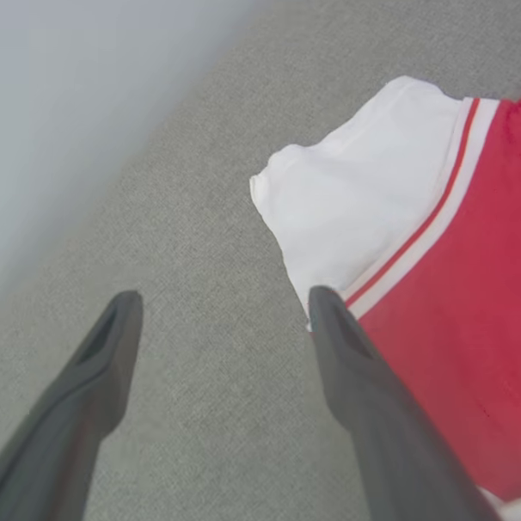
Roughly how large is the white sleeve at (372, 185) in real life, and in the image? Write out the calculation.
Real size ≈ 12.9 cm
Edge pixels: (278, 244), (461, 131)
Size in pixels = sqrt((461 - 278)^2 + (244 - 131)^2) = 215 px
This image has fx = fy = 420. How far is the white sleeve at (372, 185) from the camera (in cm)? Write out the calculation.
Distance from the camera = focal length * real size / size in pixels = 420 * 12.9 / 215 = 25.2 cm
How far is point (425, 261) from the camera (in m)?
0.240
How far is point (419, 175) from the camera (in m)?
0.251
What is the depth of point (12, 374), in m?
0.358
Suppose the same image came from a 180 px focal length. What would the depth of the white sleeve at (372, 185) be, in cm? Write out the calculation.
Distance from the camera = focal length * real size / size in pixels = 180 * 12.9 / 215 = 10.8 cm
